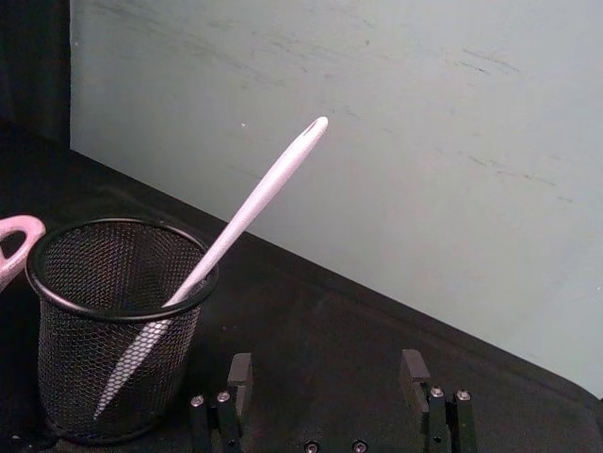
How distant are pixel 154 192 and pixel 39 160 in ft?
0.463

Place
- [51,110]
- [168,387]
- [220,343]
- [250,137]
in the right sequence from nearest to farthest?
[168,387]
[220,343]
[250,137]
[51,110]

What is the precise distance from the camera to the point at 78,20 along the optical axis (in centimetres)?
76.7

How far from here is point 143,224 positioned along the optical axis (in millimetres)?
226

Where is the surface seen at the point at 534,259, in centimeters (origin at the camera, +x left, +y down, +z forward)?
(-41.8, 5.6, 65.9)

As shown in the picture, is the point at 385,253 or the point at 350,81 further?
the point at 385,253

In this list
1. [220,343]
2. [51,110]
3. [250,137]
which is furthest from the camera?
[51,110]

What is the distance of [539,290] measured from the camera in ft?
2.216

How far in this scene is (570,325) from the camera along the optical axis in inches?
26.81

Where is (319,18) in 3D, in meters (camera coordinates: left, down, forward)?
(-0.032, -0.355, 0.626)

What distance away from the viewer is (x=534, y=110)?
580 mm

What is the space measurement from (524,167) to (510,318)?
0.968 ft

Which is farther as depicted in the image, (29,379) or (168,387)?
(29,379)

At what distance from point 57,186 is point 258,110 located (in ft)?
1.323

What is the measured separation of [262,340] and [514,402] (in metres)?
0.248

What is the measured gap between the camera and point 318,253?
78.8 centimetres

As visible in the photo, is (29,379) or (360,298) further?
(360,298)

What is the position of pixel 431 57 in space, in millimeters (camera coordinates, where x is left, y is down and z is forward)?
(-212, -276, 597)

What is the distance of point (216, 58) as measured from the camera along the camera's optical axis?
0.706 meters

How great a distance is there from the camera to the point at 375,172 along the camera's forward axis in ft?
2.265

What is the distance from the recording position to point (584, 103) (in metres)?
0.557

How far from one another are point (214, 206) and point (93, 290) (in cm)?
61.6

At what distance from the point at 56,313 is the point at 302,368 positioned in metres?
0.202
